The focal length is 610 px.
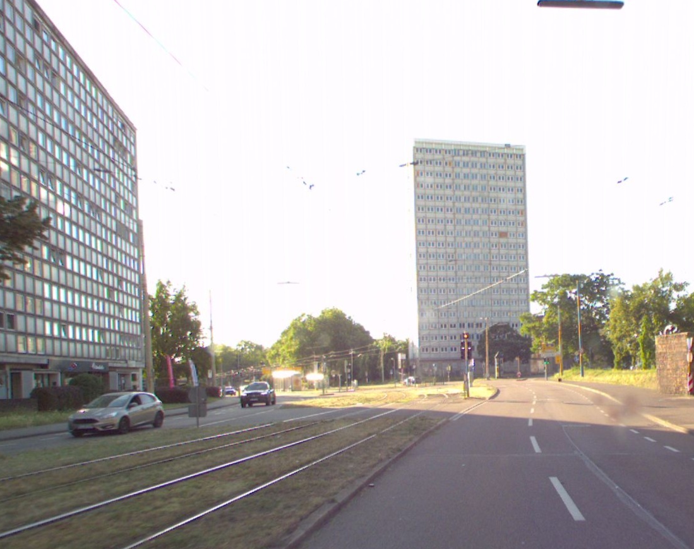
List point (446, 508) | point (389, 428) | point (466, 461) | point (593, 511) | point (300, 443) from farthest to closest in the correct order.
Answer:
1. point (389, 428)
2. point (300, 443)
3. point (466, 461)
4. point (446, 508)
5. point (593, 511)

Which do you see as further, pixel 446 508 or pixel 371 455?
pixel 371 455

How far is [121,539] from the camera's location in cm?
584

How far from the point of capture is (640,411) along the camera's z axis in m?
22.3

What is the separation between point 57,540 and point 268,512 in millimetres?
1889

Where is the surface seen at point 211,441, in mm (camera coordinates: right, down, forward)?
(-3350, 4303, 16358)

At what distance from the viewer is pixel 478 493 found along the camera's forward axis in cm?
786

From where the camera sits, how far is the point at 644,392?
35.7 metres

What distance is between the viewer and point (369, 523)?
21.3 ft

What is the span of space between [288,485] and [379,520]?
6.65 feet

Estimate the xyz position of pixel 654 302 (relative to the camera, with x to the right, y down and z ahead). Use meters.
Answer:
(34.21, 2.68, 63.19)

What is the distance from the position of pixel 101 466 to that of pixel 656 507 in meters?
9.94

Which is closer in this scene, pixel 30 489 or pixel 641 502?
pixel 641 502

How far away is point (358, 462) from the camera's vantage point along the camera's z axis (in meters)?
10.5

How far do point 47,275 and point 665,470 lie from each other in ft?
176

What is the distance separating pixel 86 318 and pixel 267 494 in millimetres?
58480

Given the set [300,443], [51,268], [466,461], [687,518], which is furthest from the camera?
[51,268]

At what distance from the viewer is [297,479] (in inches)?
339

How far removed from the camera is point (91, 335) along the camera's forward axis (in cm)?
6281

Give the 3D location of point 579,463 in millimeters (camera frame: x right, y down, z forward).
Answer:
(4164, 3300, 10071)

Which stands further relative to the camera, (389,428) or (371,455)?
(389,428)

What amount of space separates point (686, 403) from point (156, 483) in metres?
24.3

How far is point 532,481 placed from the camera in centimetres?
860
